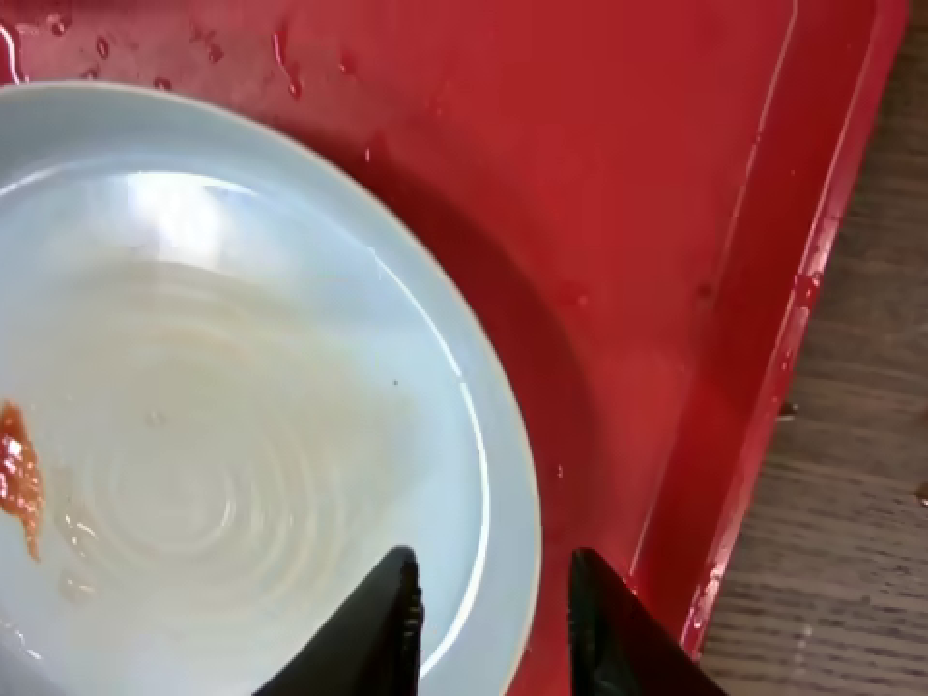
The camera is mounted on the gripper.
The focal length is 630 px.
I want to know how far the plate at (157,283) is from the camera.
1: 3.2cm
2: 6.8cm
3: 14.4cm
3

I want to know how far the tray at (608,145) is from the camera.
1: 20.8cm
2: 13.2cm
2

To line the hand up with the tray, how far left or right, and how far up or down?
1: 2.4cm right / 5.4cm down
2: 2.4cm left / 5.4cm down
3: 2.4cm right / 5.4cm up
4: 2.4cm left / 5.4cm up
3

aim check on the plate, tolerance 5cm
1: No
2: Yes
1

